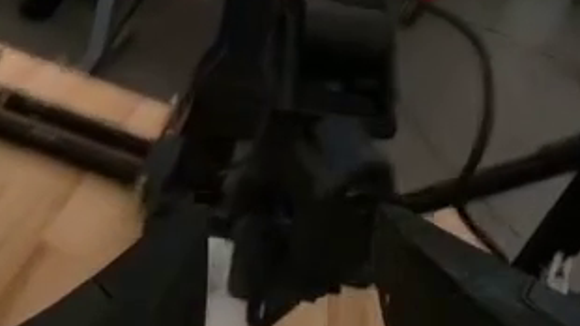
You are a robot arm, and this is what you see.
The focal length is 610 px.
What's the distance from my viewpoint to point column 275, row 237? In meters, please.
0.4 m
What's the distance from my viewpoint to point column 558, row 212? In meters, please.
0.6 m
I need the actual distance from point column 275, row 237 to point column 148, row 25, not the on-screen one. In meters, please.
2.8 m
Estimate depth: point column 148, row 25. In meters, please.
3.0 m
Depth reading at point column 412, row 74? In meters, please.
3.8 m
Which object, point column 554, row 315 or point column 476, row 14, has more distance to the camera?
Point column 476, row 14
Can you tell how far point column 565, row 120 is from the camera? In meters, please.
3.8 m
